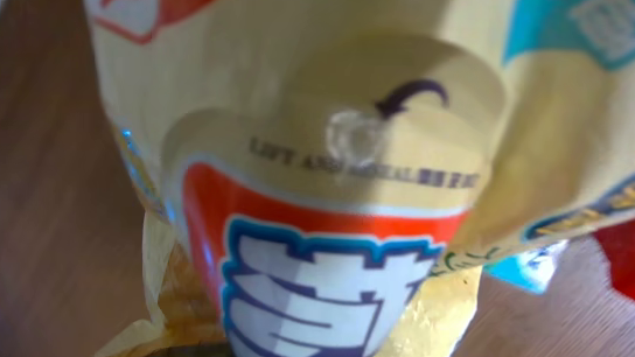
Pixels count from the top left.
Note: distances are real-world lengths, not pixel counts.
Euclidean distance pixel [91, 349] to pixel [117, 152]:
16.8cm
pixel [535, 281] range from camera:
23.5cm
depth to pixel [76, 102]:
29.0cm
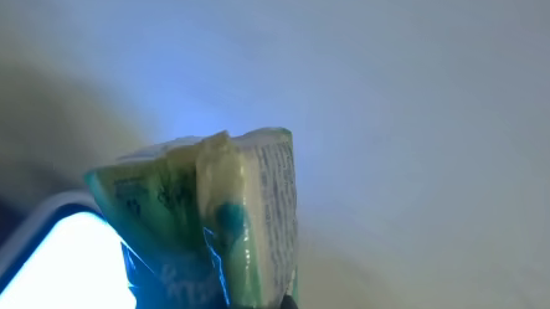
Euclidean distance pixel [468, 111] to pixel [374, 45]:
5.9cm
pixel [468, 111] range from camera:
20.9cm
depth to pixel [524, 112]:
20.5cm
